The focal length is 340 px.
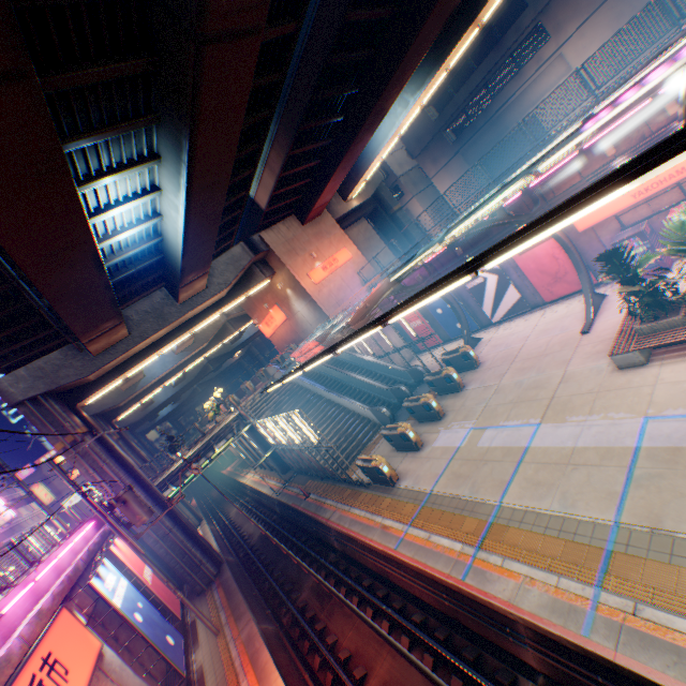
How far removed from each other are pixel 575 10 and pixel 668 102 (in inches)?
902

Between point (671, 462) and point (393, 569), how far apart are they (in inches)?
341

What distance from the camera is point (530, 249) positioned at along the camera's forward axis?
17375 mm

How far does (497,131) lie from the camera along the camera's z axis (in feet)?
110

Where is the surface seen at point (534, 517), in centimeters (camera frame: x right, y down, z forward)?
(489, 445, 876)

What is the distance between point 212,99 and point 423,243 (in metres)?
7.35

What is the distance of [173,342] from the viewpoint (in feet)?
74.3

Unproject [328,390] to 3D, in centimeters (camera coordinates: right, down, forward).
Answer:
(-99, 326, 2344)

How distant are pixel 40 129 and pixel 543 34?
3742 cm

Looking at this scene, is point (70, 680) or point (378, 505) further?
point (378, 505)

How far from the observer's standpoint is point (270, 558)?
19516mm

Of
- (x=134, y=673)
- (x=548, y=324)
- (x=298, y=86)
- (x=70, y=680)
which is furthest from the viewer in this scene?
(x=548, y=324)

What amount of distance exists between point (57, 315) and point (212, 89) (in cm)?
1223

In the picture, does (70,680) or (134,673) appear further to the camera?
(134,673)

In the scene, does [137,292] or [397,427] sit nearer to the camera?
[397,427]

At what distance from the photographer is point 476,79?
32.0 metres

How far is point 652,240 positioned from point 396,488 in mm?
14218

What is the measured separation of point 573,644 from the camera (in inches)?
246

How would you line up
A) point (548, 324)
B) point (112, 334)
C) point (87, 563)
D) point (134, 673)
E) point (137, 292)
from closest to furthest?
point (134, 673)
point (87, 563)
point (548, 324)
point (112, 334)
point (137, 292)

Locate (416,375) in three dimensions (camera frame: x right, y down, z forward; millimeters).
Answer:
(4766, 2122, 22266)

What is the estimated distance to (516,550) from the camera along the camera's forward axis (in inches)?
328

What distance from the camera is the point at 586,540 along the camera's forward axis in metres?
7.42

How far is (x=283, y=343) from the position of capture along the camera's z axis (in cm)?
3459
